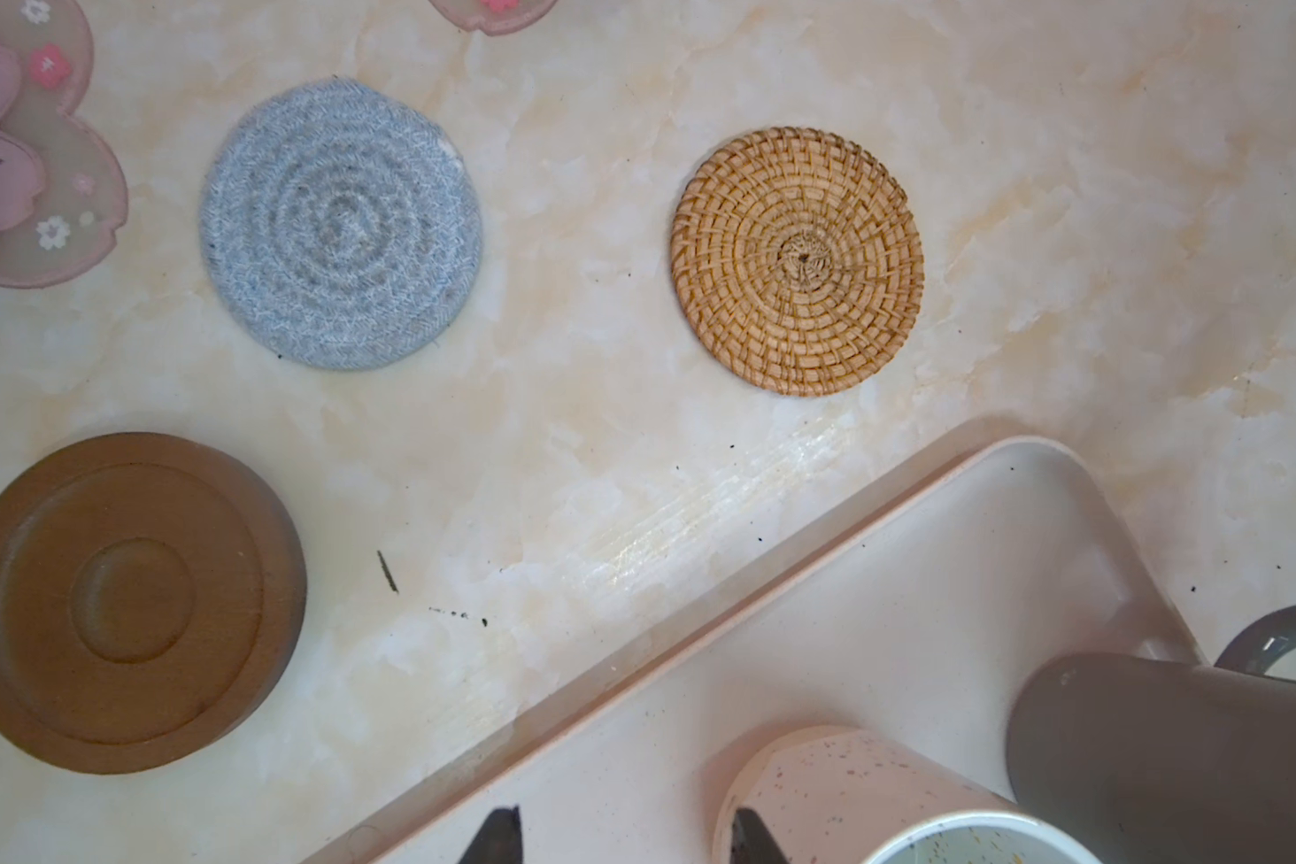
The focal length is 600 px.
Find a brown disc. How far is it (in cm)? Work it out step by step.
Pixel: (125, 603)
Edge pixels: (53, 453), (200, 747)
Size in pixels = sqrt((200 - 53)**2 + (747 - 453)**2) = 329 px
Real size ~ 10.9 cm
Depth = focal length * real size / size in pixels = 600 * 10.9 / 329 = 19.9 cm
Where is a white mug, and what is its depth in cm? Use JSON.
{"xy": [846, 806], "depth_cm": 15.2}
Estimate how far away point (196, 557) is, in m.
0.210
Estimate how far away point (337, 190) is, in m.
0.230
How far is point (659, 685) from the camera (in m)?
0.225
